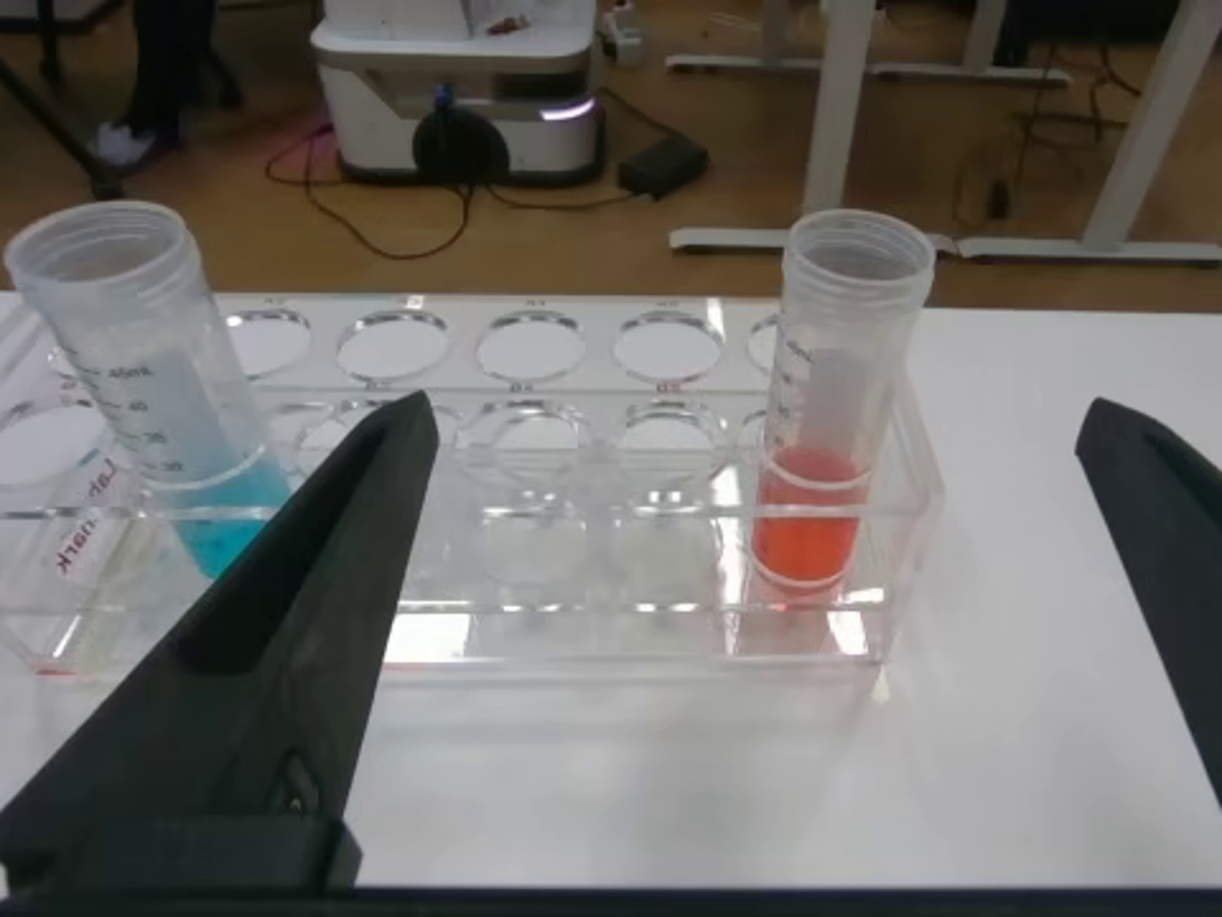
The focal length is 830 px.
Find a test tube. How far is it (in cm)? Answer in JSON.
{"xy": [105, 266], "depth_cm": 15.7}
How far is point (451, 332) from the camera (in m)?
0.229
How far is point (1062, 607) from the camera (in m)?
0.248
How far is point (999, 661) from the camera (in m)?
0.234
